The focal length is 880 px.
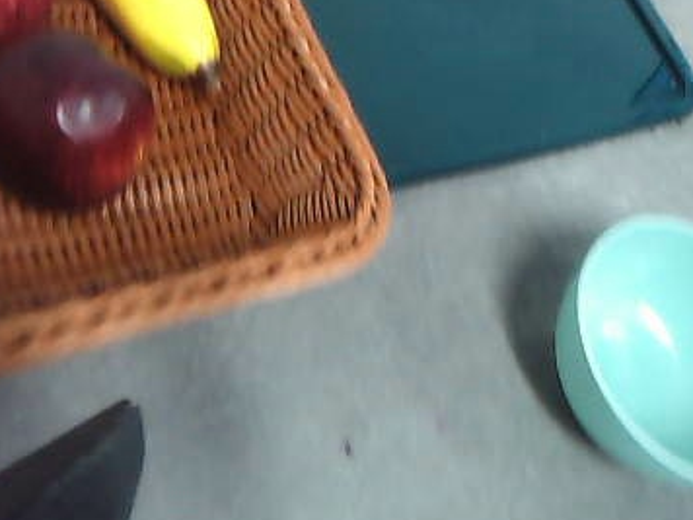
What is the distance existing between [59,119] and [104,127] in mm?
14

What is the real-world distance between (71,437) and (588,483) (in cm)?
32.5

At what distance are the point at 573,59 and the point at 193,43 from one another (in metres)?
0.248

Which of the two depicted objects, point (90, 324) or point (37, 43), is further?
point (37, 43)

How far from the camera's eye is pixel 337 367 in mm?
378

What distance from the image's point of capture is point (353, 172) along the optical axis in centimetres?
35.1

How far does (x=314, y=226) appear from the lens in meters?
0.352

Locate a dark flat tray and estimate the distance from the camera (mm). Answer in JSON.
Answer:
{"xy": [475, 39], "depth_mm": 492}

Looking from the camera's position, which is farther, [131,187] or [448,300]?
[448,300]

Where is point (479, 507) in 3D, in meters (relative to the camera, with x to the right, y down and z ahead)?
(0.056, 0.103, 0.373)

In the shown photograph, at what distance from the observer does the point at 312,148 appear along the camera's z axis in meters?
0.364

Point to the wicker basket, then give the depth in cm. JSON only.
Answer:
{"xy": [279, 180], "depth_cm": 37.9}

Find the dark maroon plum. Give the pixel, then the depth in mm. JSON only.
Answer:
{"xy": [61, 117], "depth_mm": 310}

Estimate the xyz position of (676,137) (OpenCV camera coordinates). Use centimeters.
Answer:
(20.0, -7.4, 51.8)

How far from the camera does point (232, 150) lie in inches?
15.51

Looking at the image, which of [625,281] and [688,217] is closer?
[625,281]

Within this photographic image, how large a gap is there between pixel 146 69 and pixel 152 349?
126 mm

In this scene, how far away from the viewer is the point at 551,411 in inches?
15.96

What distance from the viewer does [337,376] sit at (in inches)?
14.83

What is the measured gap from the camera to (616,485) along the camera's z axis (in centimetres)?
40.0
